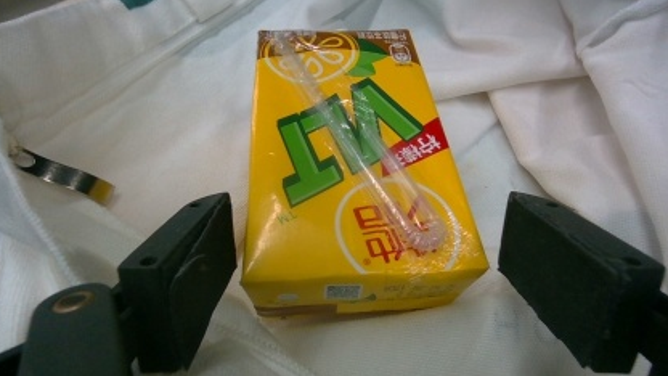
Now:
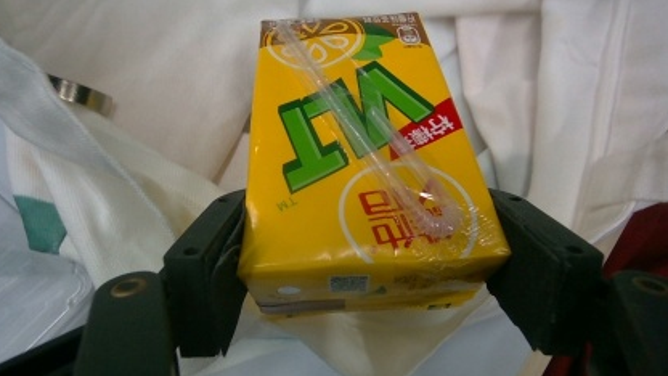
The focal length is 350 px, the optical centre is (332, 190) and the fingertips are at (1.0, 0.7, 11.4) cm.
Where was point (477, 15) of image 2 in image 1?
[512, 86]
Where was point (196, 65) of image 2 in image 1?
[212, 156]
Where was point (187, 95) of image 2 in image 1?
[196, 185]
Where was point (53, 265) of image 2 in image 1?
out of view
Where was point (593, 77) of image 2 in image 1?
out of view
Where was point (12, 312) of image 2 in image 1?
out of view
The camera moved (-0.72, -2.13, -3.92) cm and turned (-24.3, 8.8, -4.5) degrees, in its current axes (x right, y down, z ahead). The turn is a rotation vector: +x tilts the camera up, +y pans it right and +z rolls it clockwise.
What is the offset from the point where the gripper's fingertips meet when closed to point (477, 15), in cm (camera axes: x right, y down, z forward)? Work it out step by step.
Same point in image 1: (512, 86)
Lens distortion: small
Corrected for the turn = (512, 86) rotated by (24.3, -8.8, 4.5) degrees = (497, -78)
Shift in y = -78 − 15 = -93 px
Pixels from centre = -78 − 190 = -268 px
Depth = (focal length × move down − pixels from centre × move ahead) / shift = (350 × (-2.13) − (-268) × (-3.92)) / (-93) = (-745.5 − 1050.56) / (-93) = -1796.06 / (-93) = 19.3 cm
Right of the camera = (x − centre x) × depth / focal length = (477 − 332) × 19.3 / 350 = 8.0 cm
Down from the camera = (y − centre y) × depth / focal length = (15 − 190) × 19.3 / 350 = -9.7 cm
Offset = (right, down, depth) − fingertips = (8.0, -9.7, 19.3) − (1.0, 0.7, 11.4) = (7.0, -10.4, 7.9) cm
Between the fingers? no
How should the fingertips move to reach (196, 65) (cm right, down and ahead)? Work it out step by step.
Same point in image 1: (212, 156)
Lens distortion: small
Corrected for the turn = (212, 156) rotated by (24.3, -8.8, 4.5) degrees = (132, -36)
Shift in y = -36 − 65 = -101 px
Pixels from centre = -36 − 190 = -226 px
Depth = (focal length × move down − pixels from centre × move ahead) / shift = (350 × (-2.13) − (-226) × (-3.92)) / (-101) = (-745.5 − 885.92) / (-101) = -1631.42 / (-101) = 16.2 cm
Right of the camera = (x − centre x) × depth / focal length = (196 − 332) × 16.2 / 350 = -6.3 cm
Down from the camera = (y − centre y) × depth / focal length = (65 − 190) × 16.2 / 350 = -5.8 cm
Offset = (right, down, depth) − fingertips = (-6.3, -5.8, 16.2) − (1.0, 0.7, 11.4) = (-7.3, -6.5, 4.8) cm
Between the fingers? no
